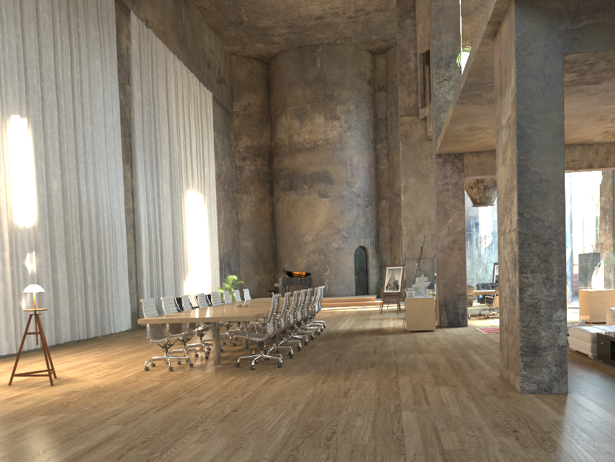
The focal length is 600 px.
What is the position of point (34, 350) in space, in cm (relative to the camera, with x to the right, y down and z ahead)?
(-534, 232, 1147)

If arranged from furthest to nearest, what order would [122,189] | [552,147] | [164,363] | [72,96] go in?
[122,189] > [72,96] > [164,363] > [552,147]

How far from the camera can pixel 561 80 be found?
20.0 feet

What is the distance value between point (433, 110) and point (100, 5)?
8448mm

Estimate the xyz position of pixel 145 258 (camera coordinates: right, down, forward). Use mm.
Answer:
(-4540, 772, 16883)

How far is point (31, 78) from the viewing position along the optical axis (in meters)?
12.0

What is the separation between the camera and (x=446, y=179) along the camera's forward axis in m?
13.8

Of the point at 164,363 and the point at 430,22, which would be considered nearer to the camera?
the point at 164,363

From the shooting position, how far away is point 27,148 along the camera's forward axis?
11.6m

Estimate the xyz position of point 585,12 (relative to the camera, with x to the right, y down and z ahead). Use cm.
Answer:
(262, -204, 611)

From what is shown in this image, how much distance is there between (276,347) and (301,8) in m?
18.4

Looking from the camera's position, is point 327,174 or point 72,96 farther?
point 327,174

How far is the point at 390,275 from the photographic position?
19.2 m

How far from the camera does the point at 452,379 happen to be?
22.4 ft

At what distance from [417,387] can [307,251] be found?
2132 centimetres

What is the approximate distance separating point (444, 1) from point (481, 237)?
1475 centimetres

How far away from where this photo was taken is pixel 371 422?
492 cm

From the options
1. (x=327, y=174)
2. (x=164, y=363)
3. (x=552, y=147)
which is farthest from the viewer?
(x=327, y=174)

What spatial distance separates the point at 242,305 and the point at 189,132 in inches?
491

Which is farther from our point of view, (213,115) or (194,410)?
(213,115)

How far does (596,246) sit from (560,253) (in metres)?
29.5

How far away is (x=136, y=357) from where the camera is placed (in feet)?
33.0

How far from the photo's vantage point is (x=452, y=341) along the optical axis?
10659 mm
